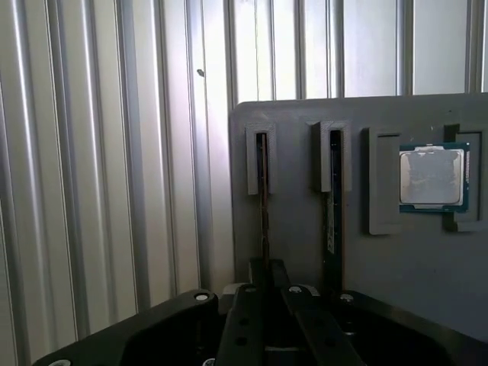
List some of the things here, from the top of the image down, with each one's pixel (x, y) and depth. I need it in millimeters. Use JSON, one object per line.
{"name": "gray plastic holder", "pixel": [252, 130], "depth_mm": 156}
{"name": "gray plastic holder", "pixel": [321, 131], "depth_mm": 149}
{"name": "gray plastic holder", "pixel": [383, 145], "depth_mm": 160}
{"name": "silver CPU processor", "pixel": [435, 178], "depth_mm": 160}

